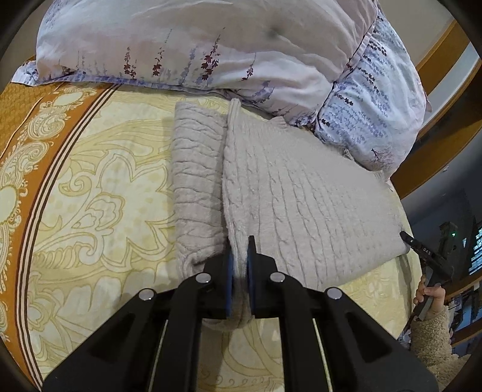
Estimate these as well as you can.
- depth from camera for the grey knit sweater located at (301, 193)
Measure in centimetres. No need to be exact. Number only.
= 18
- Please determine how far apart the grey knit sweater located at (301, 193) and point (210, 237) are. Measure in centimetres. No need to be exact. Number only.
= 10
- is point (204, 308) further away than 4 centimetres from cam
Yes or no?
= yes
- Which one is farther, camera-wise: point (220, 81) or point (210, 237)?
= point (220, 81)
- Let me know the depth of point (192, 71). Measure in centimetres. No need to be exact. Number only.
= 18
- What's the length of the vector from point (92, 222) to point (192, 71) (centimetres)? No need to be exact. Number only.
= 20
